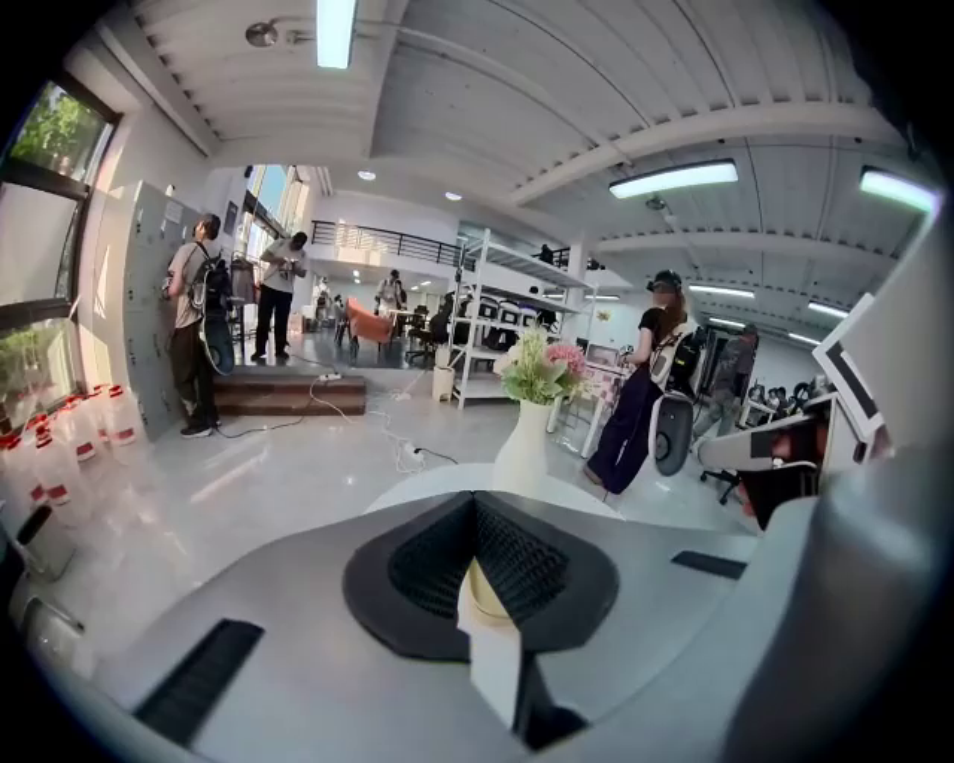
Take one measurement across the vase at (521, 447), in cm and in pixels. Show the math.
Physical size: about 7.1 cm
Edges: (502, 445), (544, 451)
Apparent size = sqrt((544 - 502)^2 + (451 - 445)^2) = 42 px
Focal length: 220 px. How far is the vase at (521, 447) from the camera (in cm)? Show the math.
Distance = focal length * physical size / apparent size = 220 * 7.1 / 42 = 37.2 cm
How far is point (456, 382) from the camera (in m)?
2.786
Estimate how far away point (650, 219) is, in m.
2.106
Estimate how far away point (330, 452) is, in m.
1.373
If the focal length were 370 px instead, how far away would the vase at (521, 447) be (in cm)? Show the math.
Distance = focal length * physical size / apparent size = 370 * 7.1 / 42 = 62.5 cm
